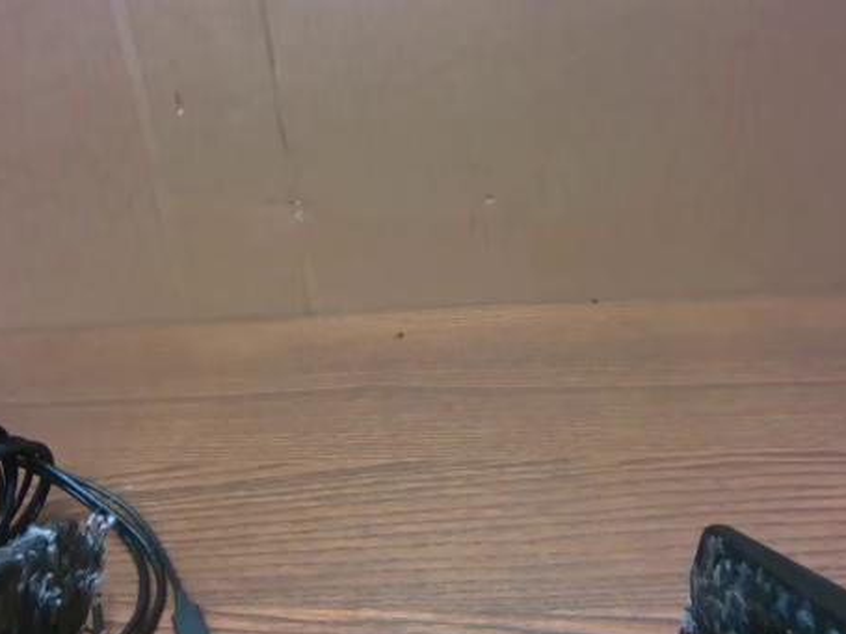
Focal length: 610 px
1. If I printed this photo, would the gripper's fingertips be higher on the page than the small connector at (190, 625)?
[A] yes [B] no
[A] yes
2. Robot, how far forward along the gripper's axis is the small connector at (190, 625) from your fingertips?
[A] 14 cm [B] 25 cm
[A] 14 cm
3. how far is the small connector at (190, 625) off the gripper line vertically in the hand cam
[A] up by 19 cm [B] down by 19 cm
[B] down by 19 cm
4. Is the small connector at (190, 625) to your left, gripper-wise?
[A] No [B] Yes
[B] Yes
